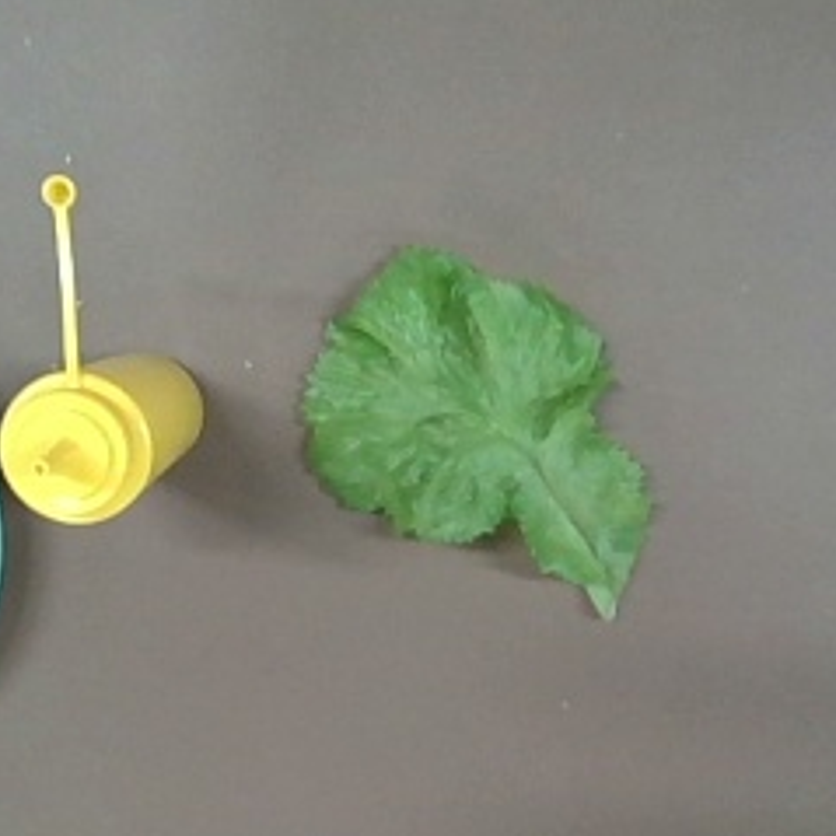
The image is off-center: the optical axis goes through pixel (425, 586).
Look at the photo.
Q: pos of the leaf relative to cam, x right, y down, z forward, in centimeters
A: [1.4, -8.1, 52.9]
